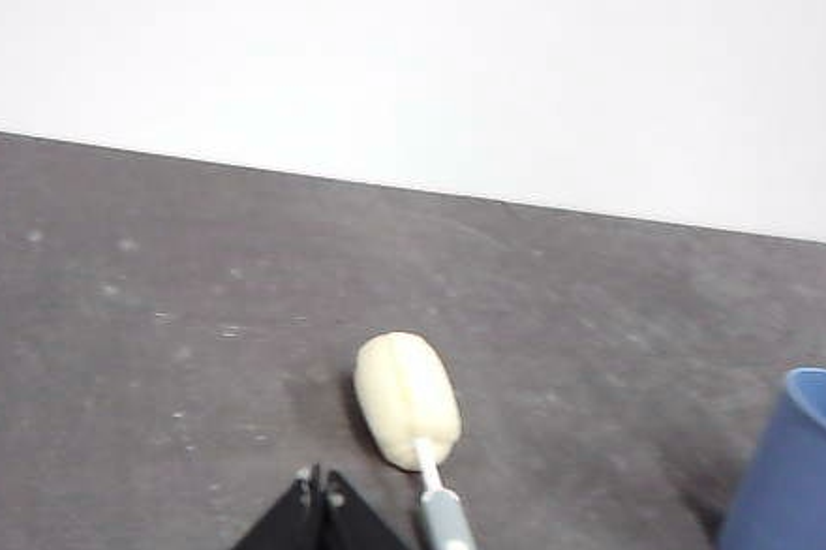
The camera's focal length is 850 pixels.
Prompt: If I'm looking into the lens and want the grey handle moved next to the cup, do I move it to my left or right?
Response: left

Prompt: Sliding the cup straight sideways in the image until it meets the grey handle, which direction would it travel: left or right?
Response: left

